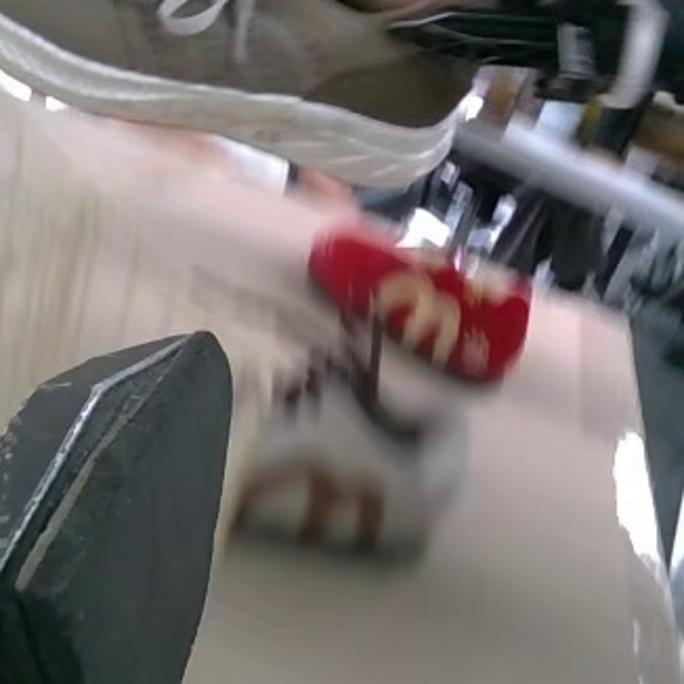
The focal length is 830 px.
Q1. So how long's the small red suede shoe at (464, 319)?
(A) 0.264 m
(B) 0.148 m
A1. B

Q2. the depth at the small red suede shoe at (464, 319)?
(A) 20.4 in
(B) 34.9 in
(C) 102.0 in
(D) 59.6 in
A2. A

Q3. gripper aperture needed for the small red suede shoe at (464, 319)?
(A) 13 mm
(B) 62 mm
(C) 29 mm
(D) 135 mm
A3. B

